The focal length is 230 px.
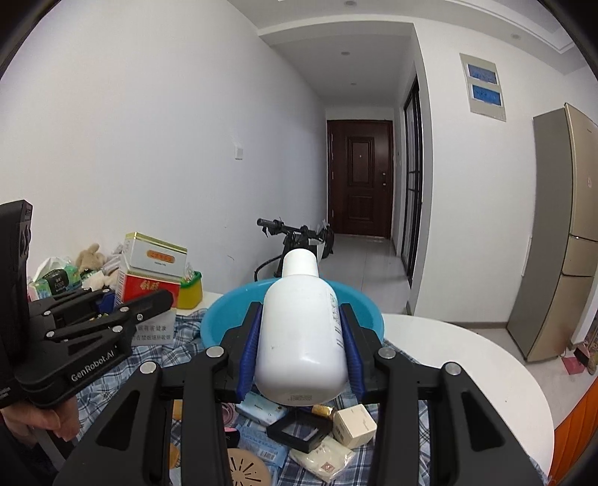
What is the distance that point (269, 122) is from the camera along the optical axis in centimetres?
171.7

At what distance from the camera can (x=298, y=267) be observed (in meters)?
0.128

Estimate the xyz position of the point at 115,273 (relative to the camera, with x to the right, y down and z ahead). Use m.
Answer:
(-0.562, 0.070, 0.547)

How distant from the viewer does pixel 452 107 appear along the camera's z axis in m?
1.048

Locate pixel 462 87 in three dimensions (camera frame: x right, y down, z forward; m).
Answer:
(1.131, -1.113, 0.959)

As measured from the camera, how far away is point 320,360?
7.6 centimetres

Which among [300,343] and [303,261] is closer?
[300,343]

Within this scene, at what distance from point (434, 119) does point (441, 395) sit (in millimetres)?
1647

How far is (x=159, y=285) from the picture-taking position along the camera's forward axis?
160 mm

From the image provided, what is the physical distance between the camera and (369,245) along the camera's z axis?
3.698 m

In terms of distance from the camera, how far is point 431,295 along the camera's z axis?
4.873ft

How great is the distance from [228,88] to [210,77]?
0.190 metres

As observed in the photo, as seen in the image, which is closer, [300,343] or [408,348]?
[300,343]

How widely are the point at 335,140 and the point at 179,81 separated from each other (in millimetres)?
3512

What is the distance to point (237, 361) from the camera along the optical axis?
0.072m

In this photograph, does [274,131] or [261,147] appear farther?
[274,131]

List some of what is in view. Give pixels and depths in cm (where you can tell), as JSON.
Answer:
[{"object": "tan round disc", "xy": [246, 467]}, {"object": "white plastic bottle", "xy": [301, 333], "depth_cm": 8.5}, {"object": "cream box", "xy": [353, 421], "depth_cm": 23.5}, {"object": "black tray", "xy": [299, 430], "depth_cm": 24.3}, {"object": "white round table", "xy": [467, 355], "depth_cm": 36.9}]

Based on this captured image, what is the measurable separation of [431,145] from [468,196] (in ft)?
1.385
